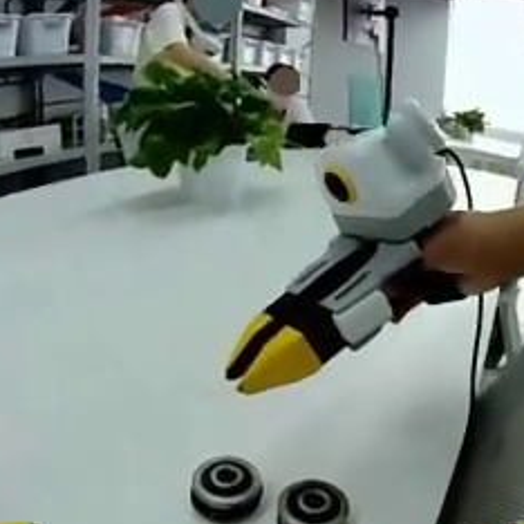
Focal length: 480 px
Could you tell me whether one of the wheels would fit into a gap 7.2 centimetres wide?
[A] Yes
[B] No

A

